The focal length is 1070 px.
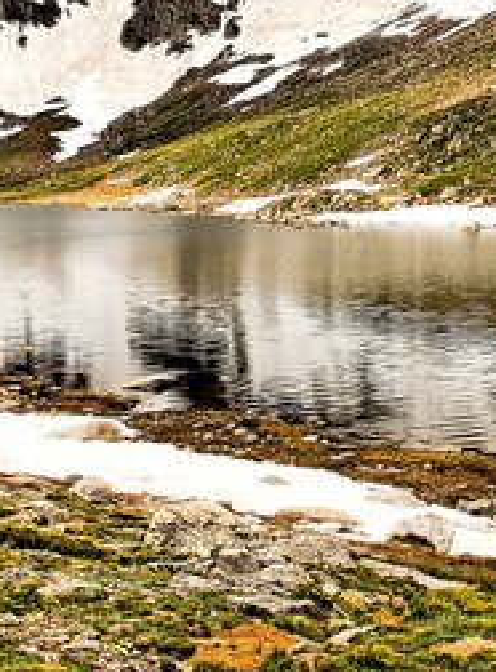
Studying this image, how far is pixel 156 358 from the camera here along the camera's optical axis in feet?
222

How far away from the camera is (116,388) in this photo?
60.4 metres

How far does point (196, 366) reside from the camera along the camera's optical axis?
213 feet

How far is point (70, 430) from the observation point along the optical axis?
156 ft

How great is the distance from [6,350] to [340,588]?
4707 centimetres

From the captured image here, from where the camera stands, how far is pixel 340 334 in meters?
73.1

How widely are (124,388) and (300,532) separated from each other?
28019 millimetres

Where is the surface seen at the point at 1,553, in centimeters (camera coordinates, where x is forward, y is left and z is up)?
(2901, 627, -541)

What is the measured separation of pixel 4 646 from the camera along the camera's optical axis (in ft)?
71.9

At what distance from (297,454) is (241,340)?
2734 centimetres

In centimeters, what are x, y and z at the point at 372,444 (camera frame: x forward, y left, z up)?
(4783, -543, -458)

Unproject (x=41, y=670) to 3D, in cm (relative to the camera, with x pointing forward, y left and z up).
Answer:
(2029, 360, -576)

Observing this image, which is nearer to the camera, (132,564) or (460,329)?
(132,564)

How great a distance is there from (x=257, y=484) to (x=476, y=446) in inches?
467

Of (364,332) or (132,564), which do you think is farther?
(364,332)

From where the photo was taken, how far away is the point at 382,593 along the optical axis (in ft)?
90.7

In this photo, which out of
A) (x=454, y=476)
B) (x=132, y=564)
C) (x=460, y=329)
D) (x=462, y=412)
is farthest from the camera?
(x=460, y=329)

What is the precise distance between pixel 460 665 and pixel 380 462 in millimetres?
22182

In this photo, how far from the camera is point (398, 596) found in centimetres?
2751

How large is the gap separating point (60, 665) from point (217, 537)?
10.9m

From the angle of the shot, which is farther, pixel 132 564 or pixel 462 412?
pixel 462 412

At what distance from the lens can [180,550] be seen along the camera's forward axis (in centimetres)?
3052

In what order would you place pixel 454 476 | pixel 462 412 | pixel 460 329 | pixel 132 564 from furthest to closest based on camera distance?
pixel 460 329 → pixel 462 412 → pixel 454 476 → pixel 132 564
